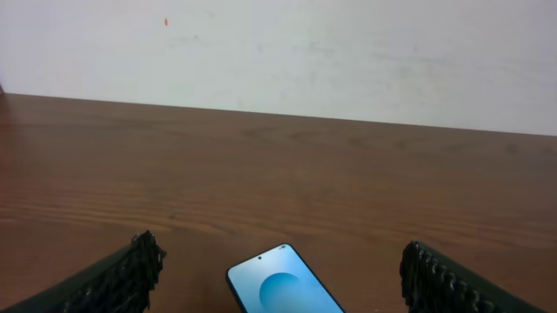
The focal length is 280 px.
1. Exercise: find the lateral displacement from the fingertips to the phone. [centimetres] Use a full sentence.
The lateral move that lines the hand up with the phone is 0.4 centimeters left.
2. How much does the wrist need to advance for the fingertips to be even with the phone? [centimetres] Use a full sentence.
Projected onto the approach axis, the distance from the fingertips to the phone comes to 10.8 centimeters.
